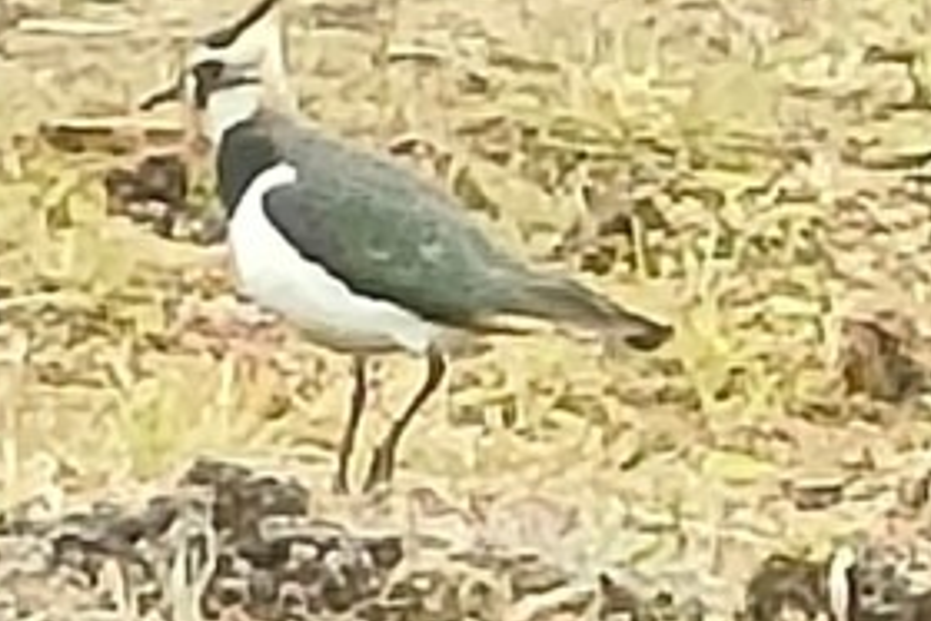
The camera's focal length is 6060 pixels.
i need the depth for the bird at column 364, row 237
[metres]
Answer:
Somewhere near 3.36 m.
how far away is point column 819, row 360 from the camera in this shot
[metres]
Answer:
3.46 m or so.
how far away is point column 207, row 347 from the camera in this shot
[metres]
Answer:
It's roughly 3.42 m from the lens.
Let me know the depth of point column 560, row 21. [metres]
Answer:
About 3.41 m from the camera.
